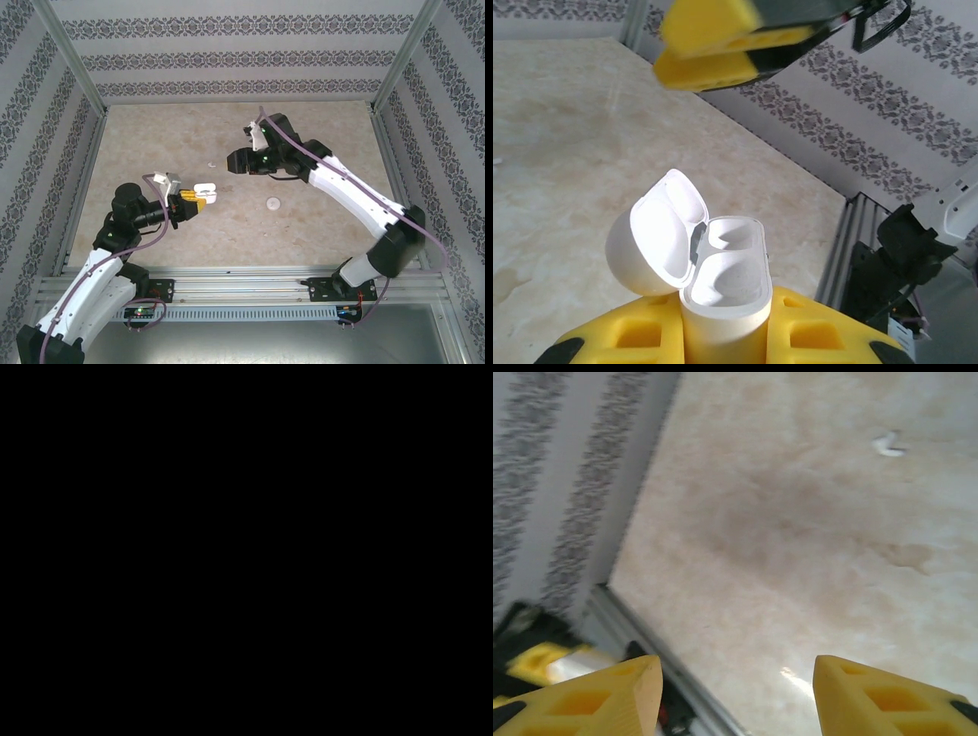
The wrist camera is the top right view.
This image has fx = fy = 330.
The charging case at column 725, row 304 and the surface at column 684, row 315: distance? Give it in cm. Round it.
1 cm
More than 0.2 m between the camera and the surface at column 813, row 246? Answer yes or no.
Yes
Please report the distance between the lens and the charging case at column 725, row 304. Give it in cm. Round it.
7 cm
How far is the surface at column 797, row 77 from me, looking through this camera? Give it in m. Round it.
0.75 m
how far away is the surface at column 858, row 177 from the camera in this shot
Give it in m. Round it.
0.78 m
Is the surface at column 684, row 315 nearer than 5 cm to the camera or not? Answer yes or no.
No
